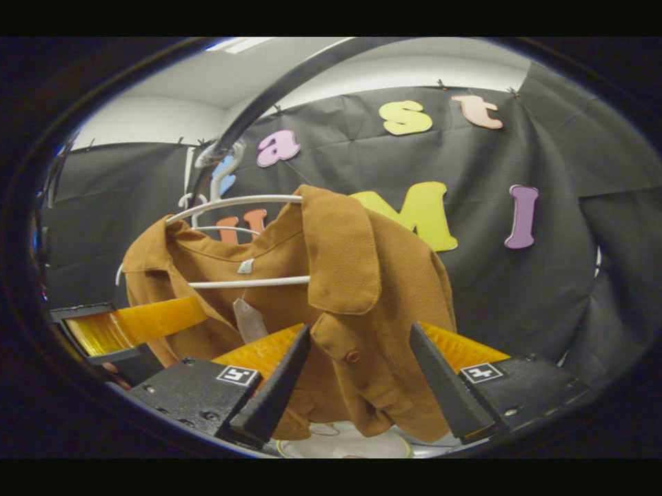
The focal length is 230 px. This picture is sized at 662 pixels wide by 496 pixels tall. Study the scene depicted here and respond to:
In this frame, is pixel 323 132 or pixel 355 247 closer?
pixel 355 247

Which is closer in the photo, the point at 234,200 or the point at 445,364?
the point at 445,364

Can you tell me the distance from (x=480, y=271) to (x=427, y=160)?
445 millimetres

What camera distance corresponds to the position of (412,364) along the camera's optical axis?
152 millimetres

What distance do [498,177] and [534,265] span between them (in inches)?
14.82

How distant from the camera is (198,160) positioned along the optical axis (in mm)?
187

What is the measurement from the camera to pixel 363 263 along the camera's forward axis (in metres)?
0.144

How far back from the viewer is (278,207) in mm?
752

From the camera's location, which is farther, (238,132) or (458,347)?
(238,132)

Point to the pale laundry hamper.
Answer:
(341, 444)

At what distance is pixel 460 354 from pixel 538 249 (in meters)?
0.777

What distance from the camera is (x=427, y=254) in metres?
0.156

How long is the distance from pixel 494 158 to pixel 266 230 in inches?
30.70

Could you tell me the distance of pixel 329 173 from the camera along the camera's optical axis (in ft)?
2.315

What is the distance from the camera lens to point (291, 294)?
19.8cm

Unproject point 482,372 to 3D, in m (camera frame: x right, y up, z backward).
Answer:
(0.059, -0.058, -0.059)

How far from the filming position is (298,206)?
0.177 m

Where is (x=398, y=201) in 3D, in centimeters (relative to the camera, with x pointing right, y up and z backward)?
(21.0, 16.9, -65.7)
